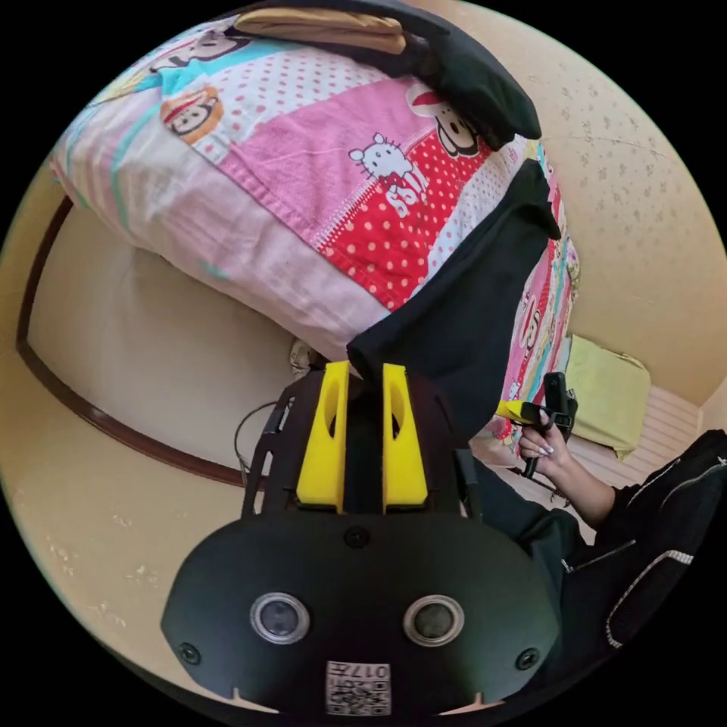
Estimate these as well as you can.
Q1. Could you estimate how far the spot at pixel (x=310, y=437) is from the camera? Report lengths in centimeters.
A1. 8

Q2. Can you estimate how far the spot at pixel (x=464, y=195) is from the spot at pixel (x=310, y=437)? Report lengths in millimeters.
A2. 371

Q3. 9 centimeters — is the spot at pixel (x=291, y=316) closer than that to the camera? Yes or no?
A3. no

